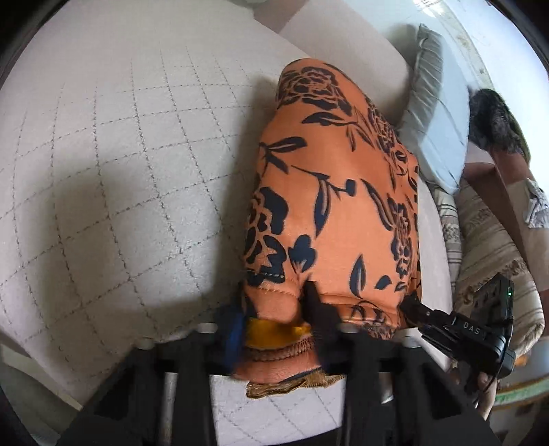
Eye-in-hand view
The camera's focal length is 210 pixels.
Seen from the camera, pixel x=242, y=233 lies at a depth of fourteen centimetres.
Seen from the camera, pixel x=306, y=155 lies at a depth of eleven centimetres.
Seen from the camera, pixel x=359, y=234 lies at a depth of twelve centimetres.
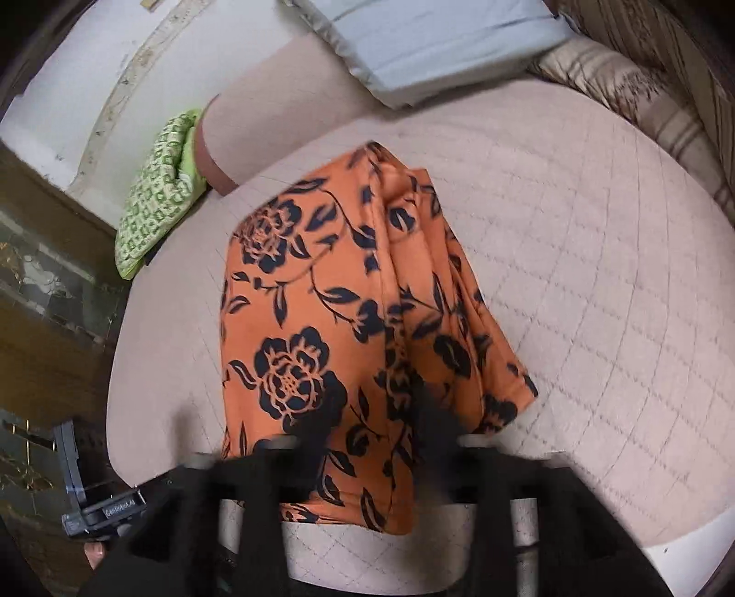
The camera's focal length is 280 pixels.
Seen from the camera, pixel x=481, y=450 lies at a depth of seven centimetres.
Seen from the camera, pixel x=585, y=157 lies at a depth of eighteen centimetres.
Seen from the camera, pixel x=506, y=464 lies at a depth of six centimetres.
